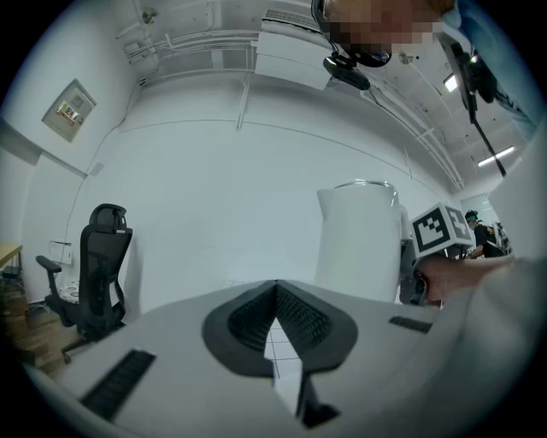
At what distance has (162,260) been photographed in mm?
732

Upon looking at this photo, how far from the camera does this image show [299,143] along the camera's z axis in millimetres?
1075

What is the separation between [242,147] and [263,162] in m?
0.230

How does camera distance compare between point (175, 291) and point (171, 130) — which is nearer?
point (175, 291)

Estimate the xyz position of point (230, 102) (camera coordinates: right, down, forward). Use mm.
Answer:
(-449, -1210, 1038)

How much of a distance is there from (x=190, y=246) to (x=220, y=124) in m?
1.077

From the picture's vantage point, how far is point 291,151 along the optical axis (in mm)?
1041

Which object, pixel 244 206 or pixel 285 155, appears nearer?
pixel 244 206

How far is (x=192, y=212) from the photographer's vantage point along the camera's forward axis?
2.713 ft

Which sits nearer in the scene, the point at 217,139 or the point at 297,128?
the point at 217,139

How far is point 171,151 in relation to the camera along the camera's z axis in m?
0.862

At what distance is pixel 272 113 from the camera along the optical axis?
43.45 inches

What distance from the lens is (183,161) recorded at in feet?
2.856

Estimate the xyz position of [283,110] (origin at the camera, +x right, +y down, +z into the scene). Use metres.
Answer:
(0.105, -1.138, 1.132)

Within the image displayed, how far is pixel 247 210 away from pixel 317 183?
2.023ft

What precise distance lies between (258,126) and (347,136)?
101.4 centimetres

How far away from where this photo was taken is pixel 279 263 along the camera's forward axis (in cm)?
87.5

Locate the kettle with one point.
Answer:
[360, 239]
